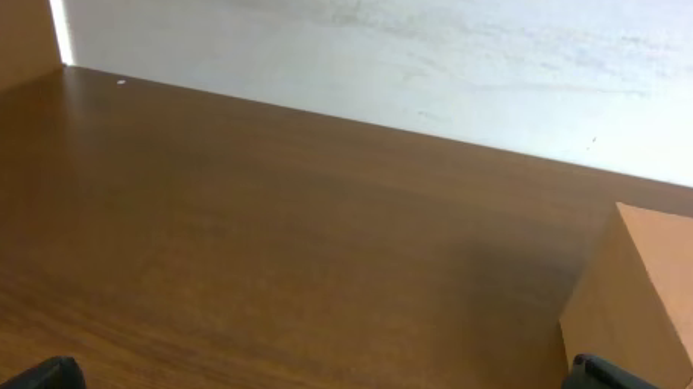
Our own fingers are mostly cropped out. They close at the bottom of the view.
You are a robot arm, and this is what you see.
> How far left/right must the TCP travel to sit in line with the tan container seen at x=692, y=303? Roughly is fine.
right by 17 cm
> By how much should the gripper move forward to bring its tips level with the tan container? Roughly is fine.
11 cm
